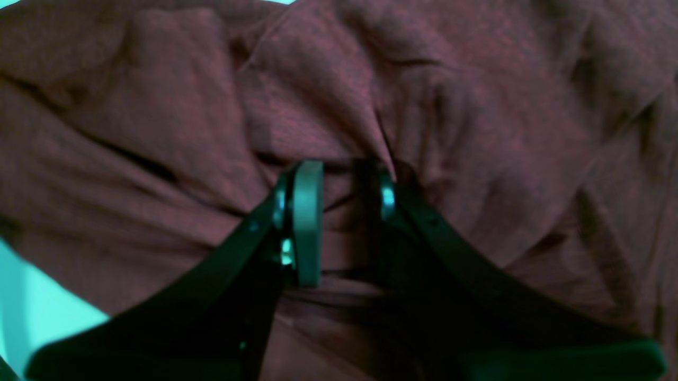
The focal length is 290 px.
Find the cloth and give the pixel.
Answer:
[185, 106]

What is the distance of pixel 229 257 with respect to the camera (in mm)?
71
